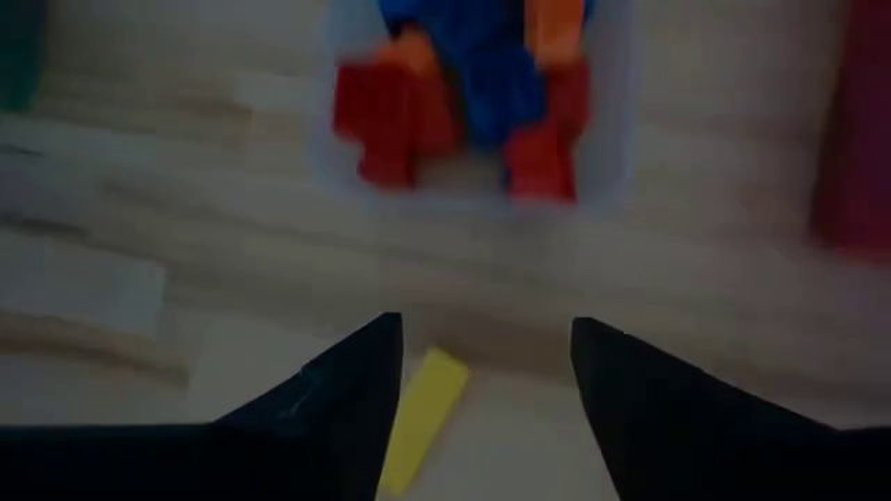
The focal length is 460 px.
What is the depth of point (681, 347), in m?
0.23
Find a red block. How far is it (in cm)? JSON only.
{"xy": [536, 148], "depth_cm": 18.9}
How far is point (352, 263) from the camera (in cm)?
24.9
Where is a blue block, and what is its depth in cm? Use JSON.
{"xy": [503, 82], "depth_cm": 20.2}
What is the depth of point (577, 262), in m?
0.24
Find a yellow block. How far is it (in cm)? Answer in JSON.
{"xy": [437, 383], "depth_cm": 22.8}
